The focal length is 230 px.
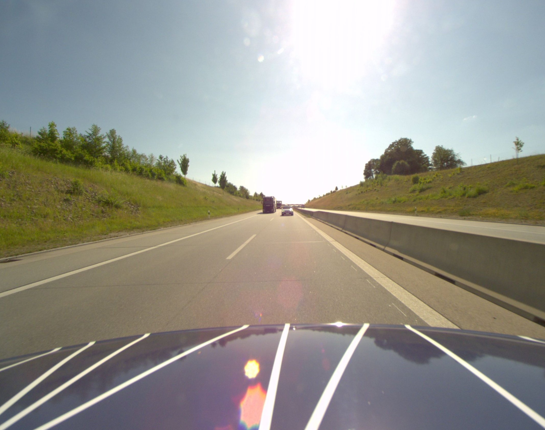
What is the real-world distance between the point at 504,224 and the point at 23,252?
1045 inches

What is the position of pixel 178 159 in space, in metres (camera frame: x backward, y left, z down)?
(-58.08, 22.61, -13.49)

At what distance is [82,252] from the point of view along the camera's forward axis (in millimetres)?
10423

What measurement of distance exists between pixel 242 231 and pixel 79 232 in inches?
353

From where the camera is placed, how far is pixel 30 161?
66.1ft

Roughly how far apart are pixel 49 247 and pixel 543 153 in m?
51.2

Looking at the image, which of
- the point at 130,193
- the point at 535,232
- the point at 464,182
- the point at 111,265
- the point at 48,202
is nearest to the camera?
the point at 111,265

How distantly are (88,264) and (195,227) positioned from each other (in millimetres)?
12665

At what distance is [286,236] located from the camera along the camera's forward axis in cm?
1270

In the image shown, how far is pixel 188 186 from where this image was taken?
51145mm

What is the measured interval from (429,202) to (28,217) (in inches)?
1623

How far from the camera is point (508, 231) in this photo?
12.1 m

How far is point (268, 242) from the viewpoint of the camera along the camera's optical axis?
35.6 feet

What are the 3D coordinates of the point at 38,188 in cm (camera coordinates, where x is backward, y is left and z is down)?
(-1683, 1570, -184)

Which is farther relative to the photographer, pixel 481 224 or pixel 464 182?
pixel 464 182

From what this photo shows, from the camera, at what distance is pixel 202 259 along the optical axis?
783 centimetres

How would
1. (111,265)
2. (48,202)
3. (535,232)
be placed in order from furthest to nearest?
(48,202), (535,232), (111,265)

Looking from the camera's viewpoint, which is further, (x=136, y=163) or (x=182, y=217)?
(x=136, y=163)

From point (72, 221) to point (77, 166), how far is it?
15092mm

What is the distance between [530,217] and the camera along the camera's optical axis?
655 inches

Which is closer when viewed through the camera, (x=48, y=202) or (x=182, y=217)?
(x=48, y=202)

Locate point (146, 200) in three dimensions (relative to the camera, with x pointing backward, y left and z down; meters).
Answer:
(-25.07, 12.84, -1.50)

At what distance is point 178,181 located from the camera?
47.8 meters
